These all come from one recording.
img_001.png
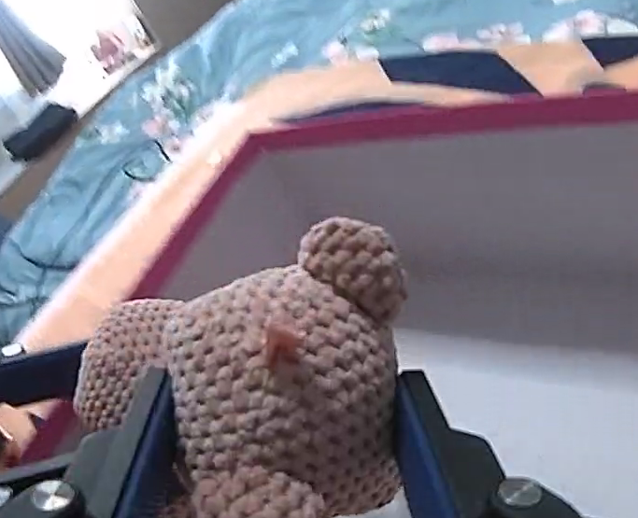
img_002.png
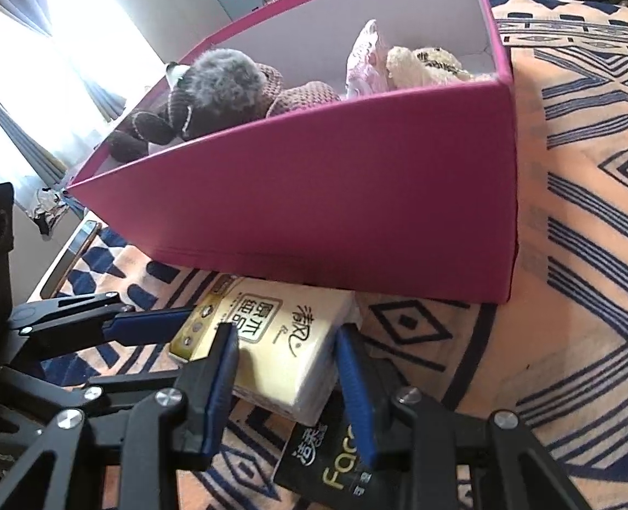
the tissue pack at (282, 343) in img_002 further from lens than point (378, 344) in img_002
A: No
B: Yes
A
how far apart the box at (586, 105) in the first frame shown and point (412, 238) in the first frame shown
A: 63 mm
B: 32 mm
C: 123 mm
C
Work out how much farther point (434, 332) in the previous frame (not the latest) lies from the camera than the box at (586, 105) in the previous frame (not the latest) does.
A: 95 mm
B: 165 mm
A
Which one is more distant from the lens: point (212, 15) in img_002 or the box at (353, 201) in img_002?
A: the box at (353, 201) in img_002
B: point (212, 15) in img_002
B
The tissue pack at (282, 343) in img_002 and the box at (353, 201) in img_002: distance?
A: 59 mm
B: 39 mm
A
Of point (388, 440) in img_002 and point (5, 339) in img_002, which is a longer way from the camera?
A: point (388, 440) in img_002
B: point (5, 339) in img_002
B
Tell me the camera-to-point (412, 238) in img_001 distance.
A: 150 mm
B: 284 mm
B
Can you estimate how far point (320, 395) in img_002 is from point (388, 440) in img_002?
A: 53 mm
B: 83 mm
A
